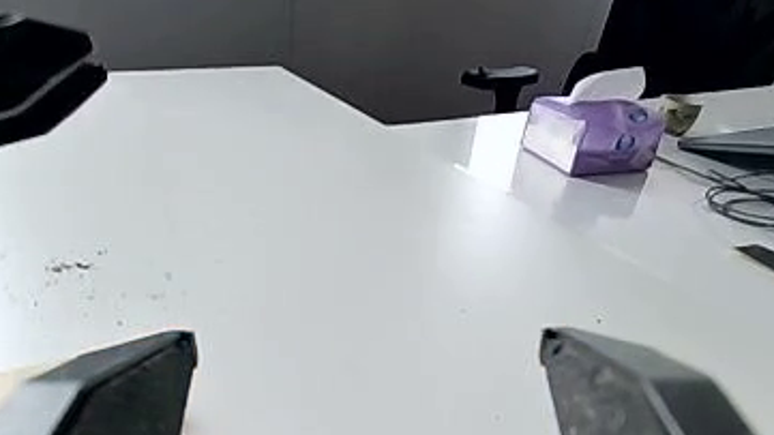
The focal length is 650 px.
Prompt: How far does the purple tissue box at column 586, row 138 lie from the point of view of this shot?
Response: Maybe 70.0 cm.

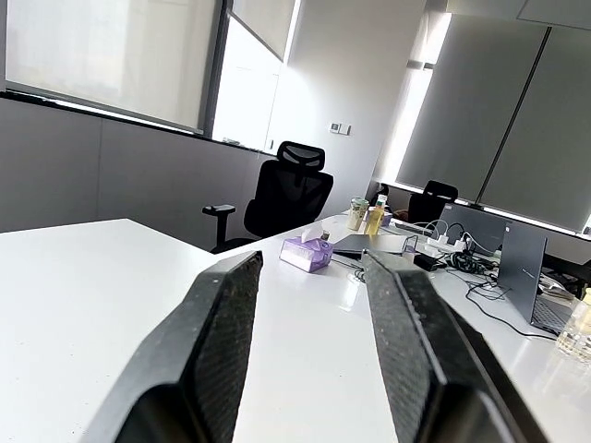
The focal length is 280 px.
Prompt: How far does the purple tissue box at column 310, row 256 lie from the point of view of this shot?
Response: Maybe 68.8 cm.

